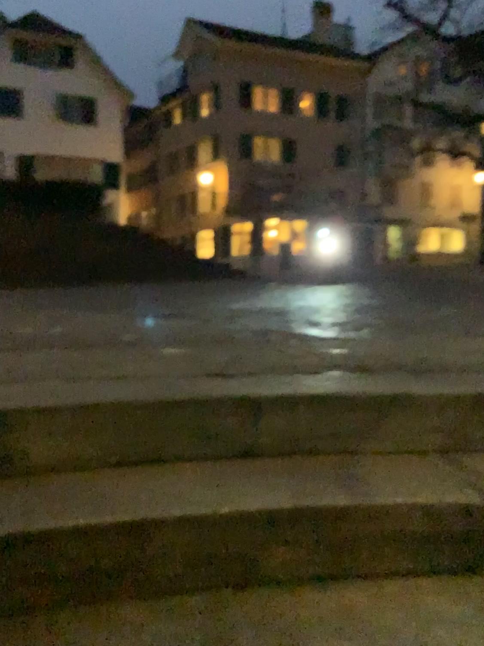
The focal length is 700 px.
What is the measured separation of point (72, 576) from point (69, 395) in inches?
19.2

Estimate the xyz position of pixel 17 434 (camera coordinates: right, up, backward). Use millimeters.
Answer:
(-508, -252, -1595)

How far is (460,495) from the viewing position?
5.02 feet

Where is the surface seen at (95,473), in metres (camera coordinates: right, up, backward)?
(-0.33, -0.33, -1.57)

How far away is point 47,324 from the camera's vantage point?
3709mm

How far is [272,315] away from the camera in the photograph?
4108 millimetres

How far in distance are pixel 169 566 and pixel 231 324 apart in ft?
7.73

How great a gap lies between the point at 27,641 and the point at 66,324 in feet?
8.62

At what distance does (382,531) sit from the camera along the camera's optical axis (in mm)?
1462

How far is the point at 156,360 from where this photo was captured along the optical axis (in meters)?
2.28

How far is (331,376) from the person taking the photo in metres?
1.90

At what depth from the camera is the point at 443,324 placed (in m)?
3.42

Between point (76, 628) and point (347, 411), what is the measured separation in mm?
866

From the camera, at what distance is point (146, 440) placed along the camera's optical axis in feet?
5.56

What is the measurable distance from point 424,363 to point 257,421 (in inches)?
27.7

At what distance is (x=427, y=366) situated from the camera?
7.15ft

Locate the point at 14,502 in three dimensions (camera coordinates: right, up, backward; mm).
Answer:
(-446, -351, -1390)

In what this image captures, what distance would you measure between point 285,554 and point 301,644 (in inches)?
9.7
